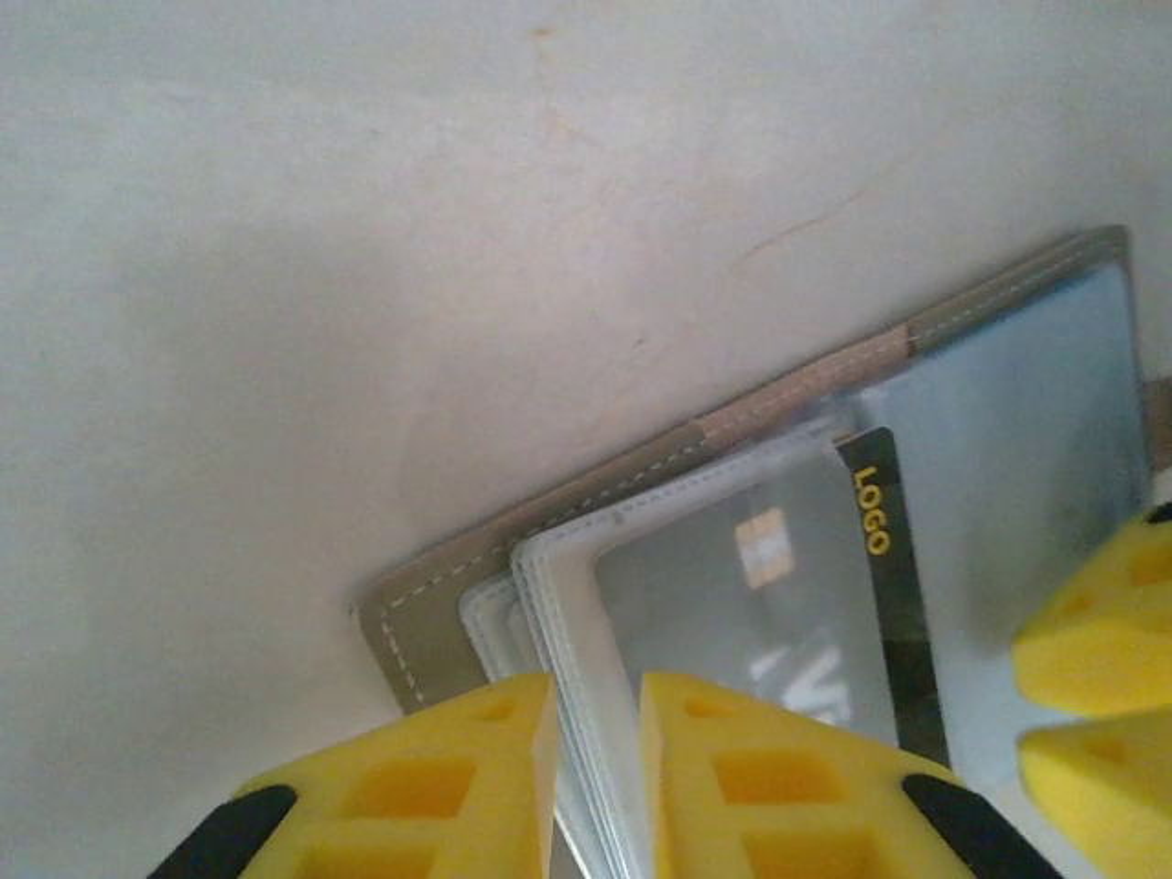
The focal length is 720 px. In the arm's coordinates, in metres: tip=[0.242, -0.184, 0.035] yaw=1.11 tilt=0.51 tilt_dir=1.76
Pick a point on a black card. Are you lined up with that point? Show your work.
Black card: pixel (898, 607)
Where the gripper would land: (559, 661)
Offset right in the picture ~ 0.065 m
Offset up in the picture ~ -0.002 m
Picture right, in the arm's axes = (cos(yaw), sin(yaw)) = (cos(1.11), sin(1.11)) = (0.445, 0.896)
Picture up, in the arm's axes = (-sin(yaw), cos(yaw)) = (-0.896, 0.445)
Move = offset right * picture right + offset up * picture up = 0.065 * (0.445, 0.896) + (-0.002) * (-0.896, 0.445) = (0.031, 0.057) m
New position = tip + move = (0.242, -0.184) + (0.031, 0.057) = (0.273, -0.127) m
Distance to move = sqrt(0.031**2 + 0.057**2) = 0.065 m
Lined up (within 0.02 m)? 0.065 >= 0.02, so no
